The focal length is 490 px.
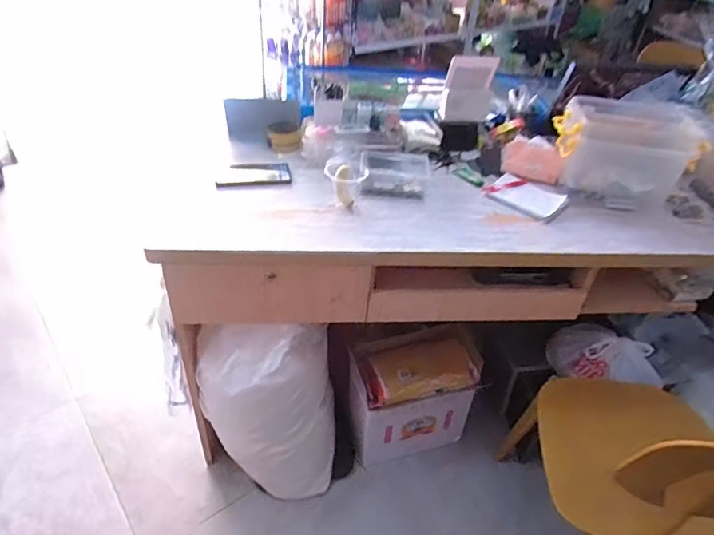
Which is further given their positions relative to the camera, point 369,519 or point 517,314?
point 369,519

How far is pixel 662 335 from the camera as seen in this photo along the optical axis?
4.351ft

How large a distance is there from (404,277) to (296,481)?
2.025 ft

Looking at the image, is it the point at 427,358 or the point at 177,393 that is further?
the point at 427,358

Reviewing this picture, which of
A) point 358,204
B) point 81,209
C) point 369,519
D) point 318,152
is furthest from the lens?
point 81,209

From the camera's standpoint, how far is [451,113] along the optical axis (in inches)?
49.56

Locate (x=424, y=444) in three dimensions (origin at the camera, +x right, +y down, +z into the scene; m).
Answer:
(0.192, 0.503, 1.392)

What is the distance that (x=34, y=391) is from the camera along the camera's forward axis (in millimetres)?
1490

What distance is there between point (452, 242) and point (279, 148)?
472 millimetres

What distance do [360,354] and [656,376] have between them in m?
0.76

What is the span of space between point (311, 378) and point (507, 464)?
63.7 centimetres

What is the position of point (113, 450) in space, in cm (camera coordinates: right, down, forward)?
(-63.1, 47.6, 127.0)

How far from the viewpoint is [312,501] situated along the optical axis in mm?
1248

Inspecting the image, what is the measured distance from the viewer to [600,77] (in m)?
1.20

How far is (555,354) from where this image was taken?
1343 millimetres

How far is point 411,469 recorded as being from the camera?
1.37 m

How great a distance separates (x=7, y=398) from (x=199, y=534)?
81.8 centimetres

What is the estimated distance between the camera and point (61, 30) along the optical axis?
2.01 m

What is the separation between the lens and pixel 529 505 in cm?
134.8

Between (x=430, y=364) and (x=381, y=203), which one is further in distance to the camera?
(x=430, y=364)

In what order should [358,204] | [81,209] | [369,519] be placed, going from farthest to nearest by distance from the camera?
[81,209] → [369,519] → [358,204]

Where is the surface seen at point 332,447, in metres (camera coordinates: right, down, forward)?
(-0.065, 0.477, 1.297)

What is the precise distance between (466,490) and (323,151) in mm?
1004
